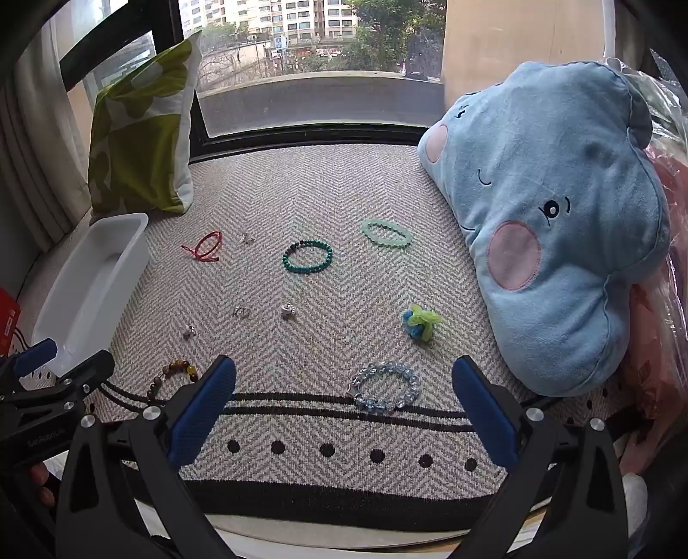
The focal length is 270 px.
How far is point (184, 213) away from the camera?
0.425 metres

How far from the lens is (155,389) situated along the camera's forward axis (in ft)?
0.783

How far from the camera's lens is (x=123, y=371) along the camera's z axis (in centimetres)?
25.1

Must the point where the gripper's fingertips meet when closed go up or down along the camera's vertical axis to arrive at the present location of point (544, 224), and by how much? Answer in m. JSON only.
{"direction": "up", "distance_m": 0.094}

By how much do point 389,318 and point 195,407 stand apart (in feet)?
0.798

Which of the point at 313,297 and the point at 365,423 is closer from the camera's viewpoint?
the point at 365,423

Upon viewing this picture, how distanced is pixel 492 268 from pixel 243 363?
0.962 feet

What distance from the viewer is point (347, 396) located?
24.4cm

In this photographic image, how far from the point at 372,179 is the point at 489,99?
0.257 meters

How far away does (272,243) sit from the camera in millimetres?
366

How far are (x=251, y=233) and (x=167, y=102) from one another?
0.337 meters

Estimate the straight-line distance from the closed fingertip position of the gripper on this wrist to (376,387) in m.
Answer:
0.140

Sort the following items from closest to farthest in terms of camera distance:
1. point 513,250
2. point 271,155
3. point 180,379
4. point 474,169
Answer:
point 513,250 → point 180,379 → point 474,169 → point 271,155

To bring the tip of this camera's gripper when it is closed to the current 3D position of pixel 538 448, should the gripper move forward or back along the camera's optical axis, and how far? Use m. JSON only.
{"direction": "back", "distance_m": 0.082}

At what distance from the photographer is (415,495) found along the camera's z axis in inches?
7.14

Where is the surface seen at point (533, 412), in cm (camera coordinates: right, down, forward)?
(6.4, 4.2, 6.3)

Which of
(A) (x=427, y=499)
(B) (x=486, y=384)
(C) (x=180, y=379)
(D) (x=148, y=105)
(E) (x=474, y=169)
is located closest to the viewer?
(B) (x=486, y=384)

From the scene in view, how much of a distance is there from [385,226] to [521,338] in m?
0.243

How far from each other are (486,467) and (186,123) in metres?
0.713

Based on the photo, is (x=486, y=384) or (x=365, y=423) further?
(x=365, y=423)

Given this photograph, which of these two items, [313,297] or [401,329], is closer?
[401,329]

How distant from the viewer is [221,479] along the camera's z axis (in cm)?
19.0

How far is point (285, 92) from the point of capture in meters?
0.488

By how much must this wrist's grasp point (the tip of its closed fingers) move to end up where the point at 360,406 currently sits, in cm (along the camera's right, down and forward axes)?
(1.9, 8.2, 10.9)

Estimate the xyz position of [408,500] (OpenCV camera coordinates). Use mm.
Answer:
(63, 199, 178)

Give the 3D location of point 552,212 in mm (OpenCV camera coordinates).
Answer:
(195, -68, 178)

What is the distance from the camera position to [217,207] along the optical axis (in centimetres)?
42.6
